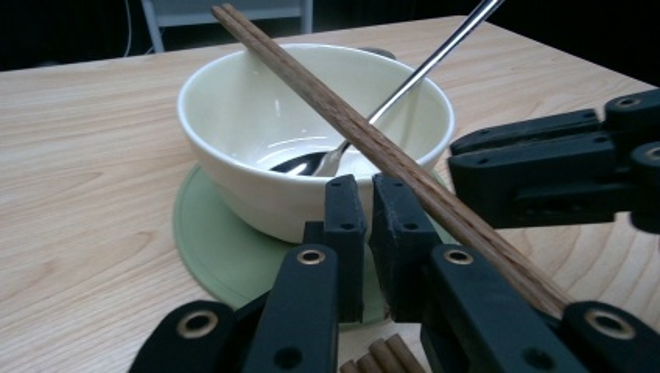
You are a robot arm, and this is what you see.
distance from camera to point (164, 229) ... 178 millimetres
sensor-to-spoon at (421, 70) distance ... 174 millimetres
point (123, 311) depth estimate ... 144 millimetres
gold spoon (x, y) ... gold spoon not found
